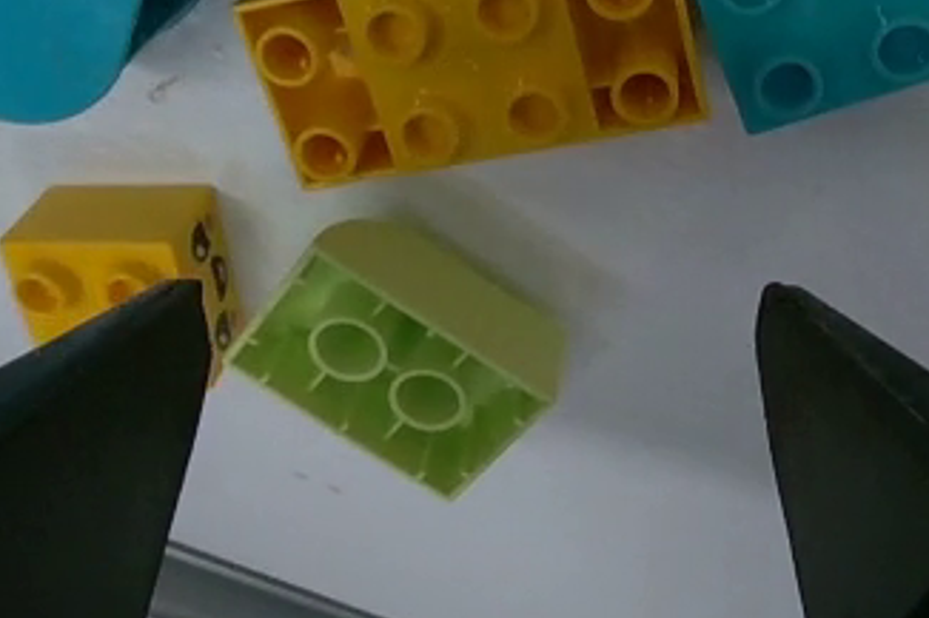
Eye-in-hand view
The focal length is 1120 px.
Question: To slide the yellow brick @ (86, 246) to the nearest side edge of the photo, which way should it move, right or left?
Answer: left

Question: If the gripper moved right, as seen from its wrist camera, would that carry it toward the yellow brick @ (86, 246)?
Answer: no

